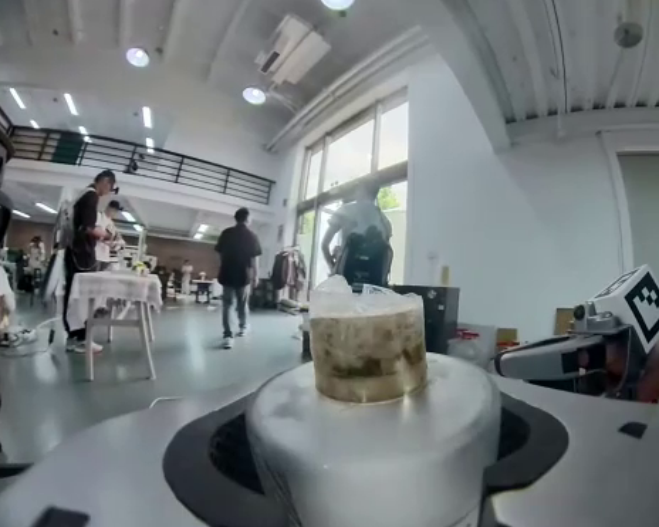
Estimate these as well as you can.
Operator: Point (517, 358) vs point (449, 230), which is nearer the lens? Reply in plain English.
Robot: Looks like point (517, 358).
Operator: When you look at this picture and think about how far things are from the camera, which would you say is nearer, point (489, 93) or point (458, 185)? Reply in plain English.
Robot: Should be point (489, 93).
Operator: Can you tell how far point (436, 218) is from the camera? Reply in plain English.
Robot: Roughly 7.6 ft from the viewpoint.
